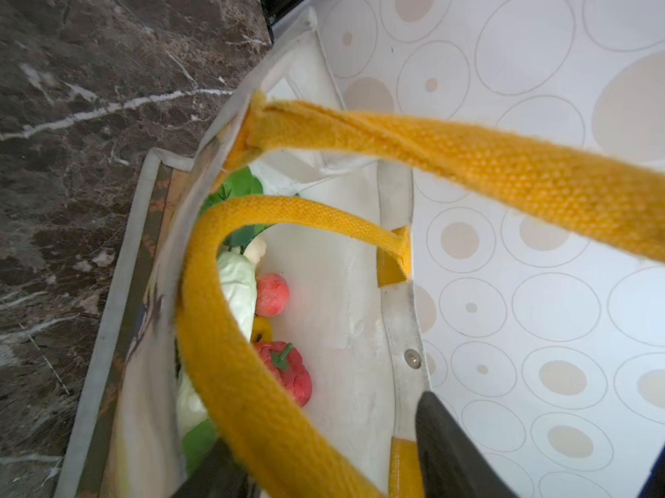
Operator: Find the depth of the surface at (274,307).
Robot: 0.268 m
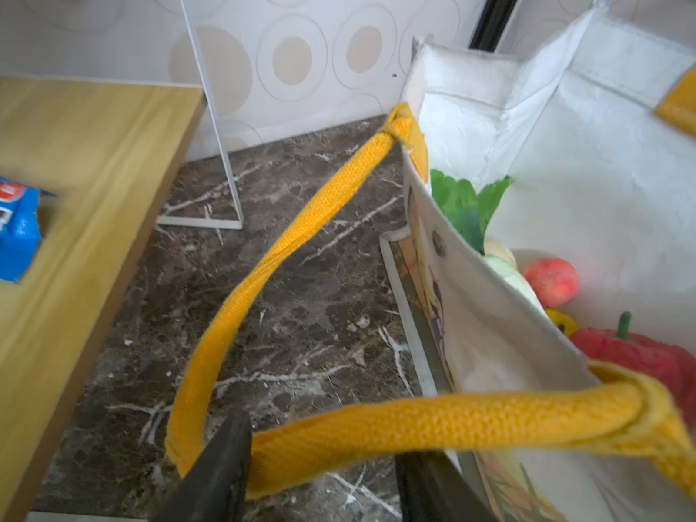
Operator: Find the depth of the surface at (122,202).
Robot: 0.165 m
